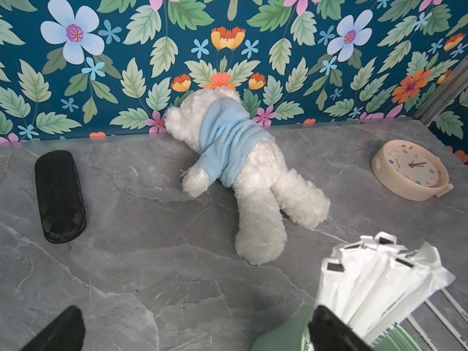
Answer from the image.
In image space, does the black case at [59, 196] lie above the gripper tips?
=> yes
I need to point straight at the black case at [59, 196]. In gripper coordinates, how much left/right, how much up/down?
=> left by 21.4 centimetres, then down by 10.6 centimetres
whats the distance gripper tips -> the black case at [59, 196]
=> 35.4 centimetres
